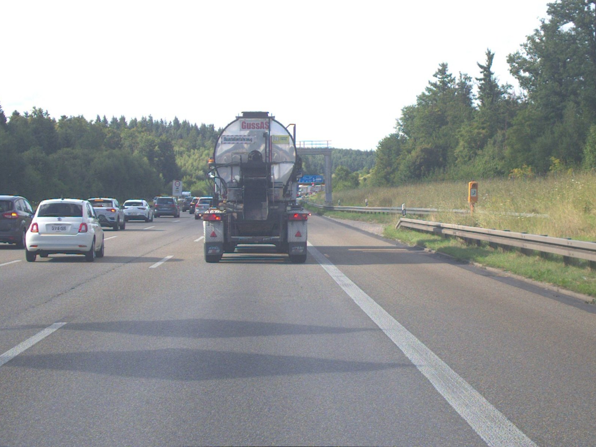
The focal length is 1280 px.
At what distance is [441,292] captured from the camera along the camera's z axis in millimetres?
20804

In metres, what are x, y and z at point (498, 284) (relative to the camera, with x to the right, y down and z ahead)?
(3.56, 1.08, 22.69)

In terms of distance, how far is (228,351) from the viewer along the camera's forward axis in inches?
501

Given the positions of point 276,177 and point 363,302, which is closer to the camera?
point 363,302

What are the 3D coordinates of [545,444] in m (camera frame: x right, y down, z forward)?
(1.56, 1.38, 8.06)

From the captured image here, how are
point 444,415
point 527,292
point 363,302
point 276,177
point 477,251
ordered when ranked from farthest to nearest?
point 477,251
point 276,177
point 527,292
point 363,302
point 444,415

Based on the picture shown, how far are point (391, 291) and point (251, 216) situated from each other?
9.13 metres

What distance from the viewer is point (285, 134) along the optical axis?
30131 millimetres

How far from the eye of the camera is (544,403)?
9.58 metres

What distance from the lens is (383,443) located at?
26.7 feet

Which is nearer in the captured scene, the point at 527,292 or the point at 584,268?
the point at 527,292

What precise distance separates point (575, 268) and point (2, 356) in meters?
13.9

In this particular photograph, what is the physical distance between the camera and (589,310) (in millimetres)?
17502

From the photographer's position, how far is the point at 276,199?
2982 cm

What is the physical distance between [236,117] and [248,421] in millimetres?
21716

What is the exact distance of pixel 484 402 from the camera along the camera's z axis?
9.55m

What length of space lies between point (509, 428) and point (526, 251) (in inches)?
801

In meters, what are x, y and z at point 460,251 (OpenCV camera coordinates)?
(4.31, 0.74, 33.85)

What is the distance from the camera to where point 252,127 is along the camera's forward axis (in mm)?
29936

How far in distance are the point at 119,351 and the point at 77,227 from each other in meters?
16.9

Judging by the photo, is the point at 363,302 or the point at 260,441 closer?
the point at 260,441

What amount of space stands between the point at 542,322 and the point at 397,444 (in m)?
8.15

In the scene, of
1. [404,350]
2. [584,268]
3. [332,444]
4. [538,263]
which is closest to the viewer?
[332,444]
